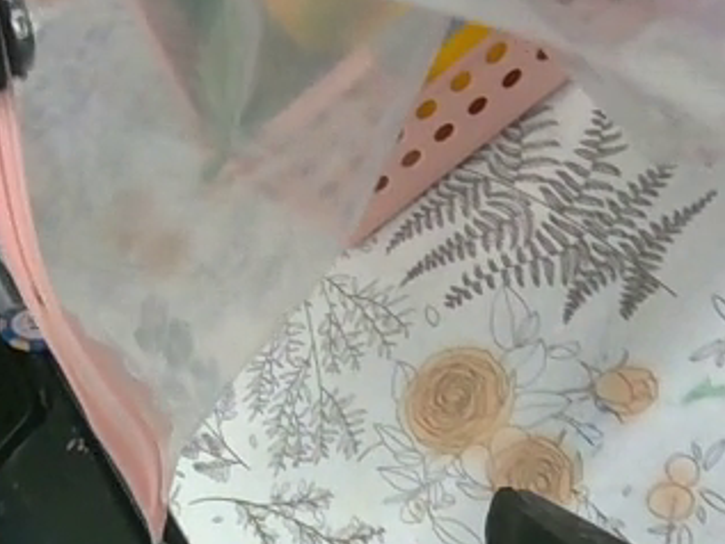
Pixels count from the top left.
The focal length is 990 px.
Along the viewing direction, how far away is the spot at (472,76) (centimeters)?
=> Looks like 36 centimeters.
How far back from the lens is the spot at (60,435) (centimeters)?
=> It's roughly 44 centimeters from the lens.
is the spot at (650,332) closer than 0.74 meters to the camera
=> yes
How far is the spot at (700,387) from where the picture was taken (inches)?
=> About 12 inches.
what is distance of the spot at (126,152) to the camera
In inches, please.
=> 6 inches, roughly.
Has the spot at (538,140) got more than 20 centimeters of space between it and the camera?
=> yes
